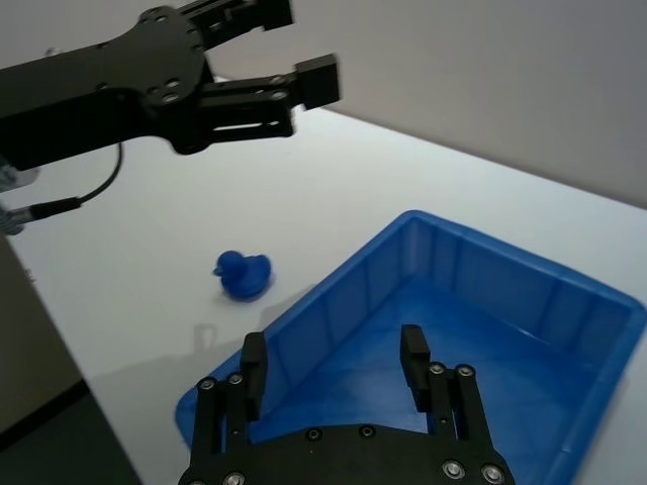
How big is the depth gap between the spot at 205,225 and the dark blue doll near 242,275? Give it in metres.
0.108 m

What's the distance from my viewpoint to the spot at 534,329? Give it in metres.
0.308 m

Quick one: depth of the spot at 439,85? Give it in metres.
0.523 m

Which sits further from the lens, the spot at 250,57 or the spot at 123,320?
the spot at 250,57

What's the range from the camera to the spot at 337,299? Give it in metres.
0.298 m

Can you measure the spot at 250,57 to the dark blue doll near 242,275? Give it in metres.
0.572 m

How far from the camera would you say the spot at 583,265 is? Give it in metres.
0.369 m

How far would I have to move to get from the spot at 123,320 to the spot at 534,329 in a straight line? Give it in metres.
0.362 m

